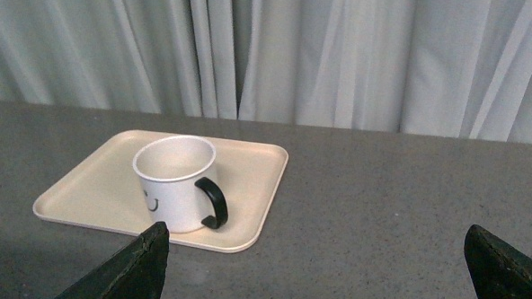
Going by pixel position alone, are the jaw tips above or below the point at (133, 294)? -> above
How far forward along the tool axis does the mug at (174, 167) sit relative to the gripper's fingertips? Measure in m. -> 0.314 meters
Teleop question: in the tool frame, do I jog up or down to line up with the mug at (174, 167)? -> down
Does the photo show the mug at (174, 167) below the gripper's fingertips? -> no
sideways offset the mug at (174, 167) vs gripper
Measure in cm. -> left by 15.5 centimeters
